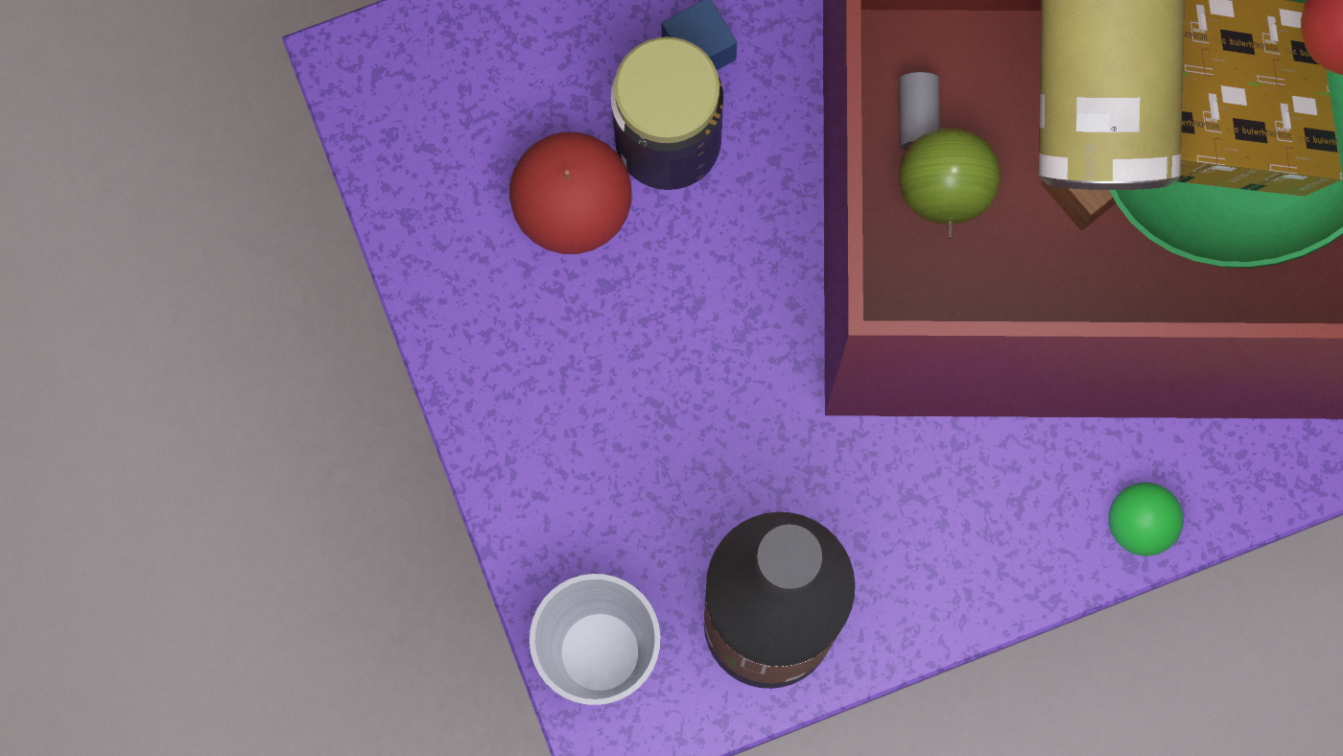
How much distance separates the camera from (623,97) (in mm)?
1384

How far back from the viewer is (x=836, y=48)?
4.476 feet

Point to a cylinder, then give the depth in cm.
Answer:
(918, 106), 146.4 cm

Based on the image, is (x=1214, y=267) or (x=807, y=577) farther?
(x=1214, y=267)

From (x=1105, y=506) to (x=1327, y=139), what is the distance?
246 millimetres

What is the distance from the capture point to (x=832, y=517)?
4.732ft

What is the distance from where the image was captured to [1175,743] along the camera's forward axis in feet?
6.78

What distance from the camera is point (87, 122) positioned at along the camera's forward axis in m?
2.18

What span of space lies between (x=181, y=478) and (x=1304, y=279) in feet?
3.42

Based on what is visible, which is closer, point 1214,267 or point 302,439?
point 1214,267

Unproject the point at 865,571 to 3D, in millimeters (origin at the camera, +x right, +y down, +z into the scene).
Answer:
(114, 113, 1436)

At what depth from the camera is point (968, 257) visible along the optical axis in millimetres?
1470

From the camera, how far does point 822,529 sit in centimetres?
124.8

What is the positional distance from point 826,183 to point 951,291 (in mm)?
99

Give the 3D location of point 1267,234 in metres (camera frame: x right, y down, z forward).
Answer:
(0.344, -0.083, 1.416)

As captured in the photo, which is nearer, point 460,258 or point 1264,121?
point 1264,121

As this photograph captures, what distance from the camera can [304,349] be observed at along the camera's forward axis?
2140mm

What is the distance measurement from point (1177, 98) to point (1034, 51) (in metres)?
0.23

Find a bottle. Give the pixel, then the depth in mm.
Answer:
(776, 599), 1178 mm
